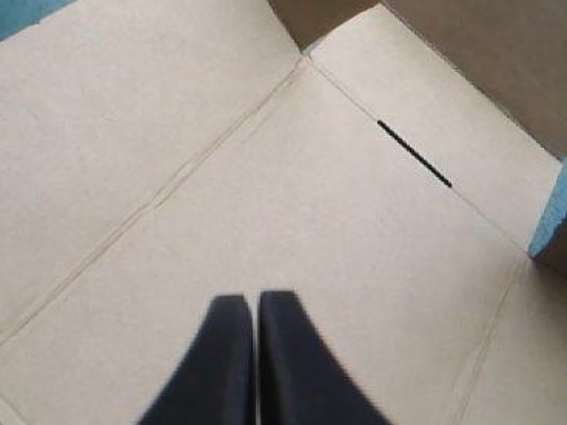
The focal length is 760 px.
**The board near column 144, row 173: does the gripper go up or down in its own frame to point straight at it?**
down

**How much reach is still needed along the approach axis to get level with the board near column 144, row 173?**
24.1 cm

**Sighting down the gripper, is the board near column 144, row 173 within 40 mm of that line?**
no

